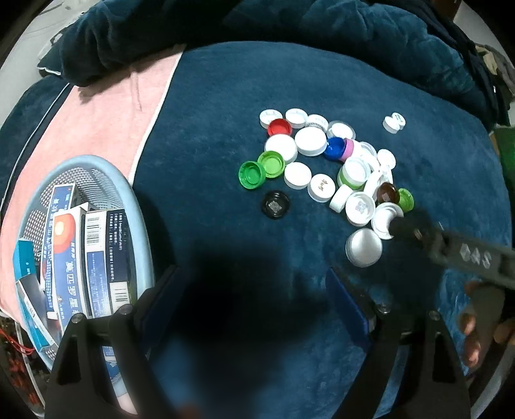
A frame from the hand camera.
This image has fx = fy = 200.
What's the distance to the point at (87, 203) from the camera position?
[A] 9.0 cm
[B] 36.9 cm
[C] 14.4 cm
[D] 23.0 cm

C

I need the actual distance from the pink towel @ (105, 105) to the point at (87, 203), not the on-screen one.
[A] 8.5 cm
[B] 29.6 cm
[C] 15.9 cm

B

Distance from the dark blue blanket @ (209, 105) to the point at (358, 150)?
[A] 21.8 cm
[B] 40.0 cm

A

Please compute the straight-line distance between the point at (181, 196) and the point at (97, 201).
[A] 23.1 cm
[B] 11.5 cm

B

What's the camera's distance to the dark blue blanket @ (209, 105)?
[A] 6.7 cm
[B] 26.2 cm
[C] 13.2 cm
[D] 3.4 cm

B

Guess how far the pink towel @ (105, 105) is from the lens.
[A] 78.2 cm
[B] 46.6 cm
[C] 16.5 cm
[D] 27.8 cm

D

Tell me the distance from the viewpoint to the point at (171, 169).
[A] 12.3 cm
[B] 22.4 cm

B

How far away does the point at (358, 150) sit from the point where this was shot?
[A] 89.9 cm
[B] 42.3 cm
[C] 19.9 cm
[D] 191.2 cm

C

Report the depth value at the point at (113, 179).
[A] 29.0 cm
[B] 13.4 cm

B

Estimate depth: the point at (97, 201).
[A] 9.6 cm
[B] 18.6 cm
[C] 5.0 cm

B

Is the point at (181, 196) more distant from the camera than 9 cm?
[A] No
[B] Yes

B

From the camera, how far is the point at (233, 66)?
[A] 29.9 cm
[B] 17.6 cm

A

